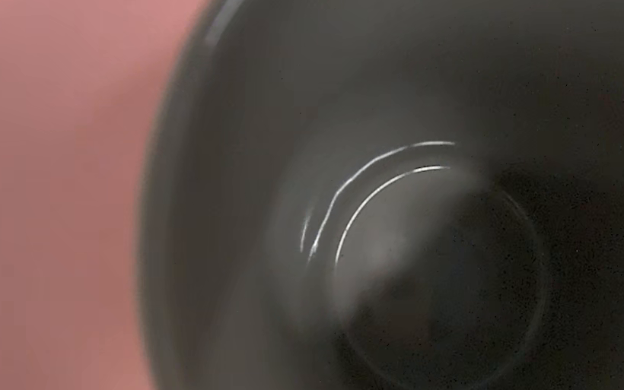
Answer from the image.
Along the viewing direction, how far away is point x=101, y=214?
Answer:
174 mm.
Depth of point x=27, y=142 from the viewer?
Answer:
180 mm.
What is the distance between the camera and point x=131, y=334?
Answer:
167 mm.
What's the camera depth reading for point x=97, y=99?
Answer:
179 mm.
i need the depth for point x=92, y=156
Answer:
177 mm.
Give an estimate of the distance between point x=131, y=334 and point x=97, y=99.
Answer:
66 mm.
